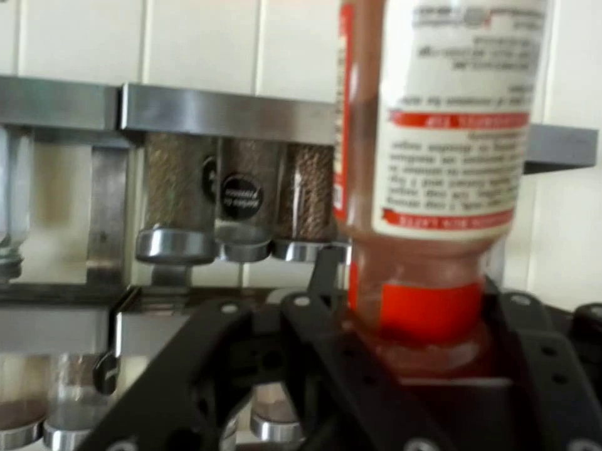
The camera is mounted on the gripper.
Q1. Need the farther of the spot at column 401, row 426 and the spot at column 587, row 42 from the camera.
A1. The spot at column 587, row 42.

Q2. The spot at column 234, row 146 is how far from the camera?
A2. 27.9 centimetres.

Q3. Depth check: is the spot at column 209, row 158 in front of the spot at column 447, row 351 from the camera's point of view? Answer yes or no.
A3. No.

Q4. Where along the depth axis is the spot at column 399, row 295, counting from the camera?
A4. 11.3 centimetres.

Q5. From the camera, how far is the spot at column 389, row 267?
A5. 11.2 centimetres.

